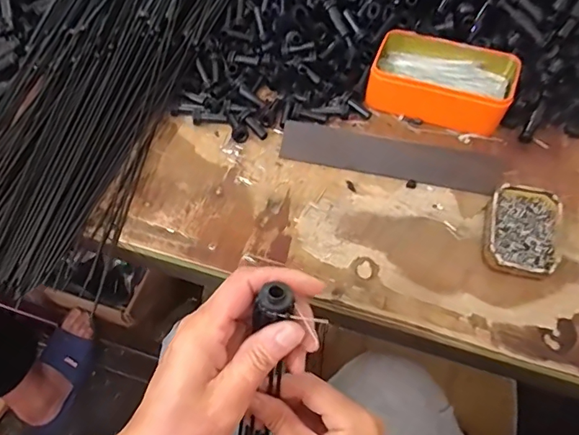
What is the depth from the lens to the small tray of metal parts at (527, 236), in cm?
44.4
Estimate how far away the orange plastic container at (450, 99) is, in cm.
51.6
